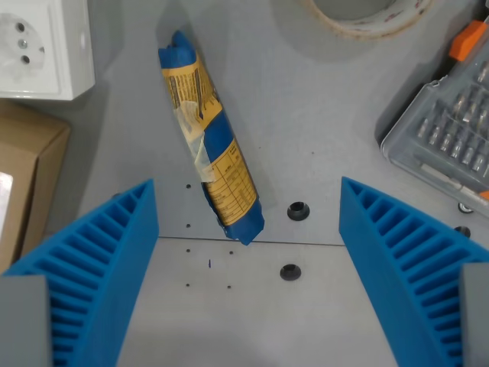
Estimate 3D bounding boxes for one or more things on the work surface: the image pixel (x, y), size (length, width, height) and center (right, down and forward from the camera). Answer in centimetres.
- blue and yellow wrapped tube: [228, 188]; [14.8, 3.1, 3.7]; [-2.1, -2.8, 32.4] cm

